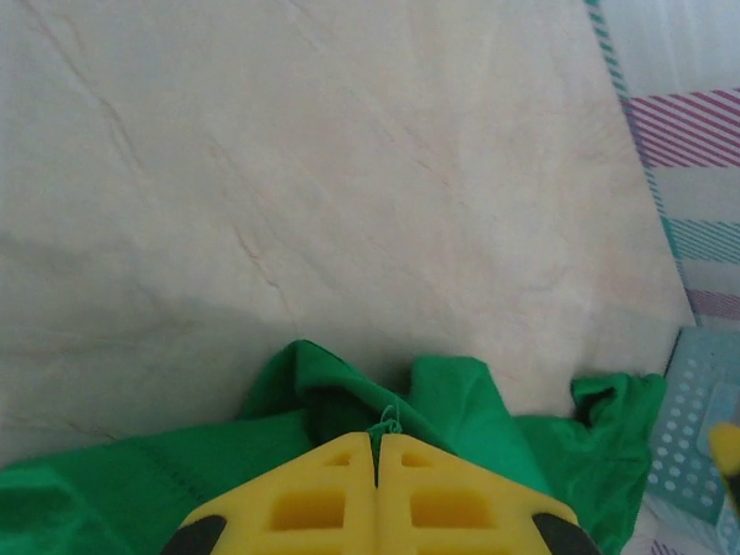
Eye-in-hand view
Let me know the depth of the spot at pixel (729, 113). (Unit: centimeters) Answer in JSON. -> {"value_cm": 32.7}
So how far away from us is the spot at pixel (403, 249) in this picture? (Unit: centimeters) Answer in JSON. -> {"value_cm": 19.4}
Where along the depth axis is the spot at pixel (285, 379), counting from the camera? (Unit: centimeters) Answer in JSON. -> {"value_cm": 16.1}
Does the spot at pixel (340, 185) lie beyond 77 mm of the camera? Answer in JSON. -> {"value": true}
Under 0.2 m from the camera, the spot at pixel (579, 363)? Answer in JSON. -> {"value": false}
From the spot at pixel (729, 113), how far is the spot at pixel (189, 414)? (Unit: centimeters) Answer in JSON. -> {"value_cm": 38.2}
